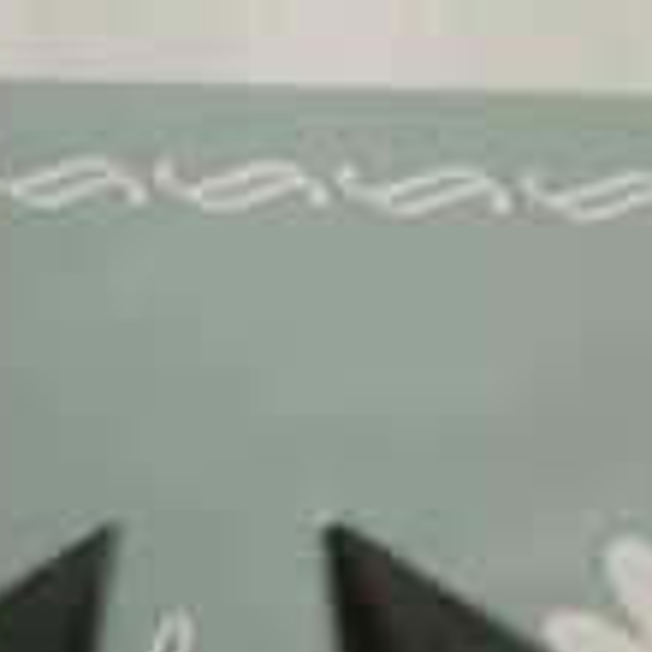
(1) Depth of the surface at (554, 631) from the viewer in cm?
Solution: 30.3
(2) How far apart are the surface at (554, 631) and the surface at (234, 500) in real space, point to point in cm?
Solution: 7.6
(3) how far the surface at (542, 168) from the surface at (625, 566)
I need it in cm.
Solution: 8.9
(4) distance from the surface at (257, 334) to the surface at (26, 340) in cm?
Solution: 4.9
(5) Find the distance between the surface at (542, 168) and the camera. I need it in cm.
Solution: 27.9
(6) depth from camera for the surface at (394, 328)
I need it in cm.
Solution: 28.6
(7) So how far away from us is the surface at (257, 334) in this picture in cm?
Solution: 28.4
